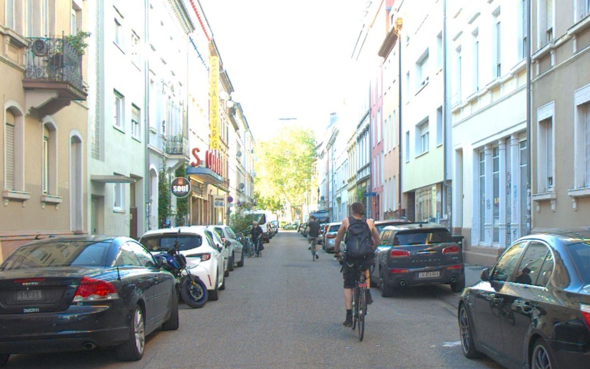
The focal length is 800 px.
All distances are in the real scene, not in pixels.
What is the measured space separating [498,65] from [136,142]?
49.1 feet

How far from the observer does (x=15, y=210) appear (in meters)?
17.9

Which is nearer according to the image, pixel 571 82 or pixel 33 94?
pixel 571 82

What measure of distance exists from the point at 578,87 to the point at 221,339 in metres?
9.68

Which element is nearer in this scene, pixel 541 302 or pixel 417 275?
pixel 541 302

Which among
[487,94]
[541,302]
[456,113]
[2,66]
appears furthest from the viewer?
[456,113]

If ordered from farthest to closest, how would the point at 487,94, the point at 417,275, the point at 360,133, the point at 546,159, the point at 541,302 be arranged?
the point at 360,133
the point at 487,94
the point at 546,159
the point at 417,275
the point at 541,302

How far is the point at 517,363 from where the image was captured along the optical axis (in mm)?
7484

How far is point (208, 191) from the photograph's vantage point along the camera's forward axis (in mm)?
58405

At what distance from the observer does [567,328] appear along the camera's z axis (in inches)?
229

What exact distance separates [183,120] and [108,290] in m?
38.0

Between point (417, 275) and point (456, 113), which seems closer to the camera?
point (417, 275)

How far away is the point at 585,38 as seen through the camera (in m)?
16.1

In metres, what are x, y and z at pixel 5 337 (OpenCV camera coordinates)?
(-2.94, 1.49, 8.42)

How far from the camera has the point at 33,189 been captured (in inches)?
753

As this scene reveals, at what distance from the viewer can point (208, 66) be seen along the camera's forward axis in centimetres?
5883

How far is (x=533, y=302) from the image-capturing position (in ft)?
21.9

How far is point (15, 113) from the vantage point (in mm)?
18456

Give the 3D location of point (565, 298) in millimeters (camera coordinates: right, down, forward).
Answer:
(2131, 857, 6121)

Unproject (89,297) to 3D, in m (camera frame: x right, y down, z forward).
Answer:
(-2.13, 1.12, 8.52)

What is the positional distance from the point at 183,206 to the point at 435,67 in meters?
17.4

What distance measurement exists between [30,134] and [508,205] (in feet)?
41.6

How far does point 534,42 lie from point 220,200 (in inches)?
1881
